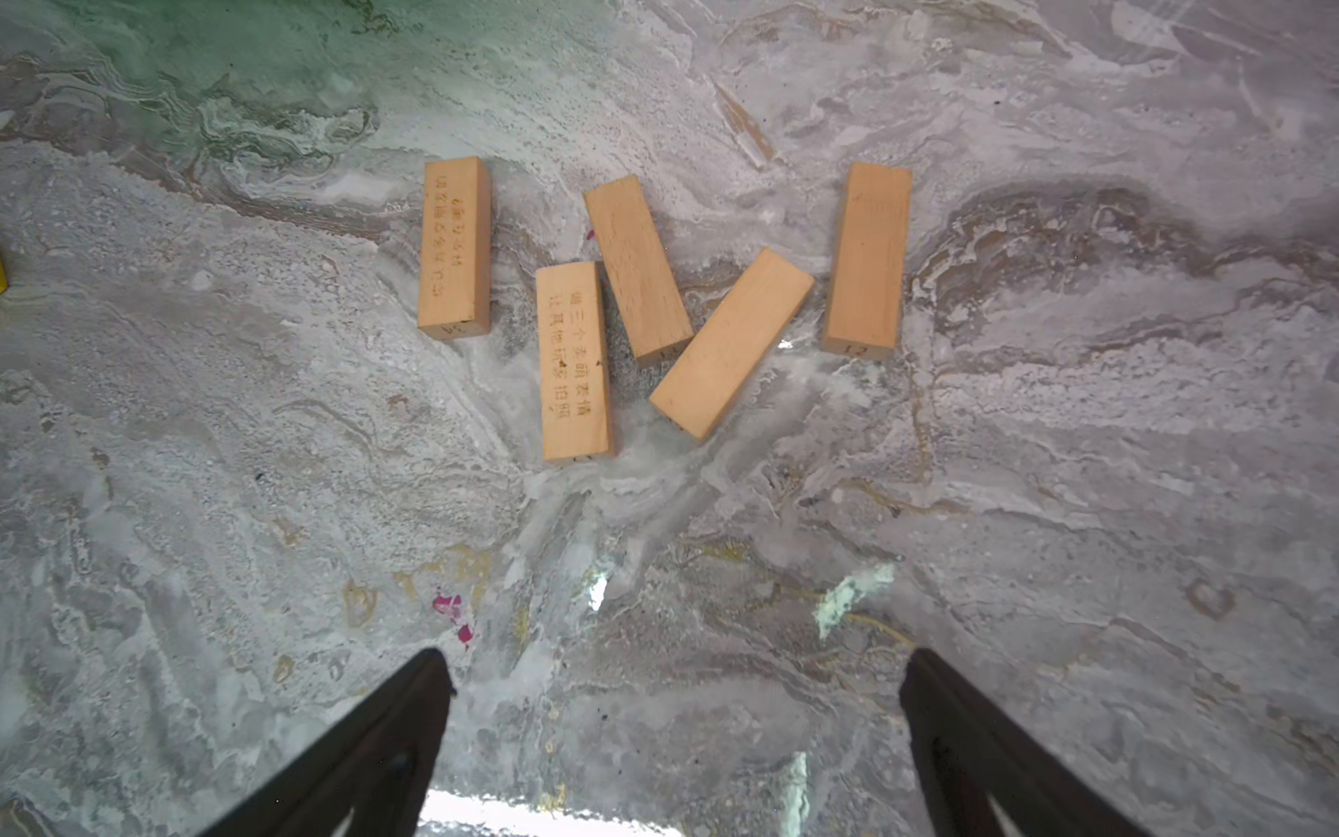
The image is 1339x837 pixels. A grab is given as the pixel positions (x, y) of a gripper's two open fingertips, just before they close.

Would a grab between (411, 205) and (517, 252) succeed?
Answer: Yes

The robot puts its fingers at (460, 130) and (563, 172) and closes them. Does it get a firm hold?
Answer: No

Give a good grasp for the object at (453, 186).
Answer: [[411, 258], [515, 246]]

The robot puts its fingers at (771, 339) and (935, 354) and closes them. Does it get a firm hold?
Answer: No

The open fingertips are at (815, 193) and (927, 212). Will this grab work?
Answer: Yes

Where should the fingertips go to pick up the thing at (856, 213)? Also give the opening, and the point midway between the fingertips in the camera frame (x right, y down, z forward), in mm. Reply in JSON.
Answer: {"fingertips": [[802, 228], [921, 316]], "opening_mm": 59, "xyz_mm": [78, -54, 194]}

